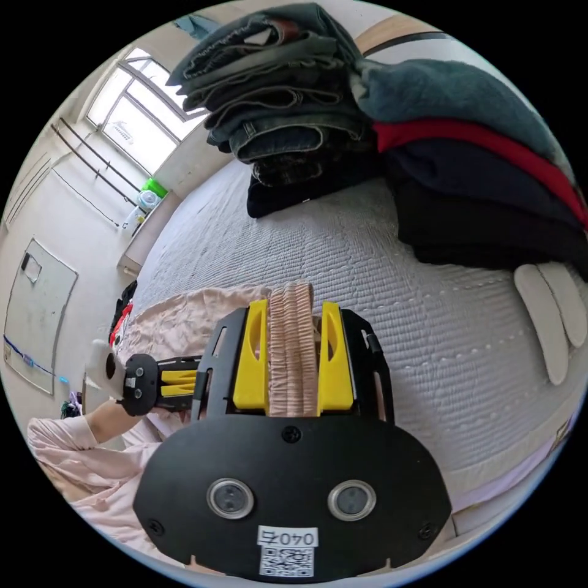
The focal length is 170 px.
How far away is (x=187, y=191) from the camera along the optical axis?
1.753 m

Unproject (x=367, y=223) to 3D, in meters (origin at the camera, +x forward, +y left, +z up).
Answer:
(0.243, -0.116, 0.120)

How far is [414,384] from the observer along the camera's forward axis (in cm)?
12.9

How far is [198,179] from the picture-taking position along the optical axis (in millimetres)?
1632

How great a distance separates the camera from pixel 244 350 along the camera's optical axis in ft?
0.256

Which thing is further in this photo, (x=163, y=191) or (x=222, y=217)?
(x=163, y=191)

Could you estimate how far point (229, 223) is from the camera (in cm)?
51.1

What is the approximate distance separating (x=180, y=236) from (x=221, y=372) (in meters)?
1.083

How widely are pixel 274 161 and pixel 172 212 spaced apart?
7.374 ft

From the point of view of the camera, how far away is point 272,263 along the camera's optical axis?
0.300 m

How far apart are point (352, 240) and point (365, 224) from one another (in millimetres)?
39

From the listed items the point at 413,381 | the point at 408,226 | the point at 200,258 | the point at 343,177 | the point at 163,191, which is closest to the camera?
the point at 413,381

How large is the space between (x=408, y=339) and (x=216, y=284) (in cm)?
36.8

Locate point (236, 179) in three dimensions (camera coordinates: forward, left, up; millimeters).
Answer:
(820, 340, 695)

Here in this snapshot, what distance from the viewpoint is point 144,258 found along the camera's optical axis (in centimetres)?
140.5

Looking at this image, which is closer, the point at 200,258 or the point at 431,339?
the point at 431,339

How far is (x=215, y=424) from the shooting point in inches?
1.75

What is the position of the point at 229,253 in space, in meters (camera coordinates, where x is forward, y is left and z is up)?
(0.403, 0.164, 0.115)

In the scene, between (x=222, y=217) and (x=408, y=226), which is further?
(x=222, y=217)

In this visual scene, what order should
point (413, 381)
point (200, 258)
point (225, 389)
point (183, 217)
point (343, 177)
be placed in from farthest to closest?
point (183, 217) → point (200, 258) → point (343, 177) → point (413, 381) → point (225, 389)

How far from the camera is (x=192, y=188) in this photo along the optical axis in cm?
173.5

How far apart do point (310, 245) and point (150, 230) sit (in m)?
2.161

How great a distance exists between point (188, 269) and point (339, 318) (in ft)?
1.904
